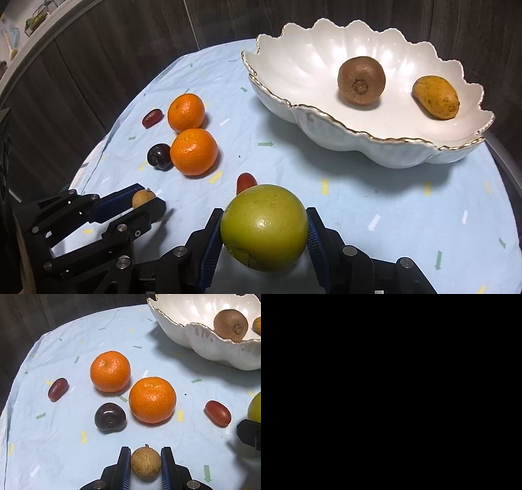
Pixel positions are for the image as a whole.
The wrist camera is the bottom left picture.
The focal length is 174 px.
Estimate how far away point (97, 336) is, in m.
0.304
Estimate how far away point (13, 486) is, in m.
0.125
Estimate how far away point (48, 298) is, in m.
0.369
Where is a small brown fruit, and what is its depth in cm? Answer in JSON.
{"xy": [145, 462], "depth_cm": 11.0}
